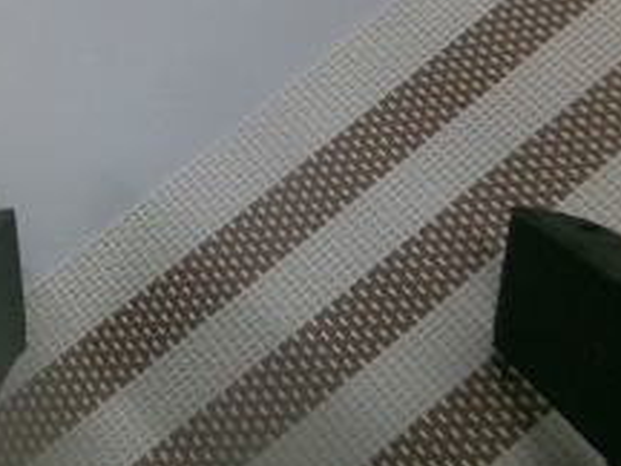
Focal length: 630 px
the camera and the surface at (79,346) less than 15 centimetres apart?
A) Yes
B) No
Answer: A)
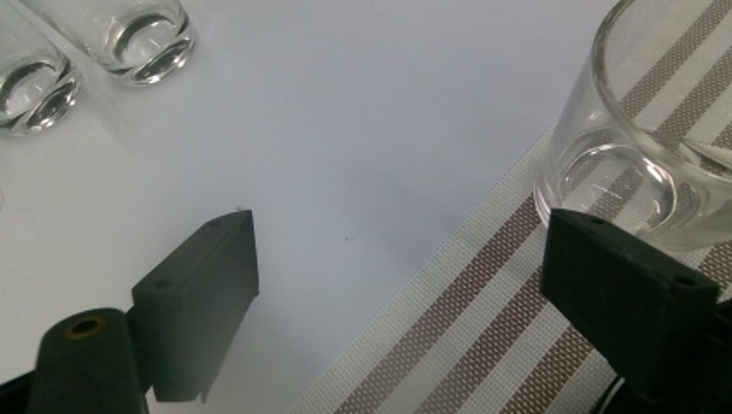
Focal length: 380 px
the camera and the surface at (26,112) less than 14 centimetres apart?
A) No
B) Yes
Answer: A)
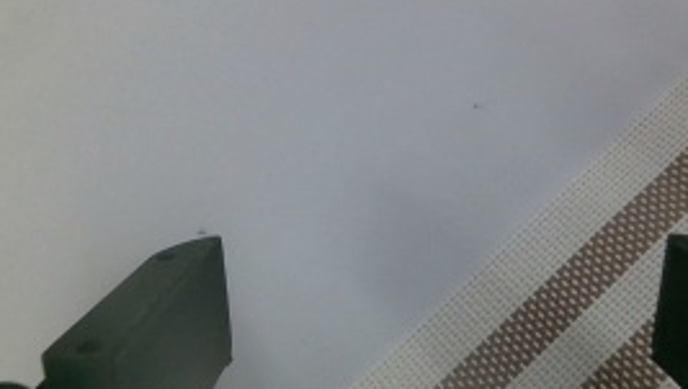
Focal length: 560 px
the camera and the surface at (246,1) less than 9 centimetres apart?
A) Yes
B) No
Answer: B)
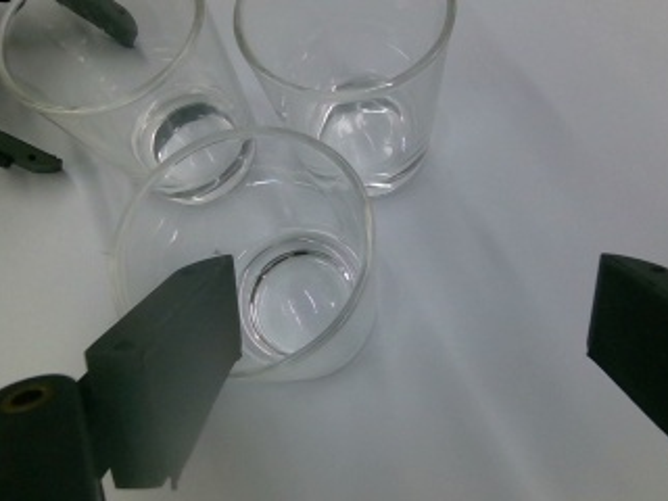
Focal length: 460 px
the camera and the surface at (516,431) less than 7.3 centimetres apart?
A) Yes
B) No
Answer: B)
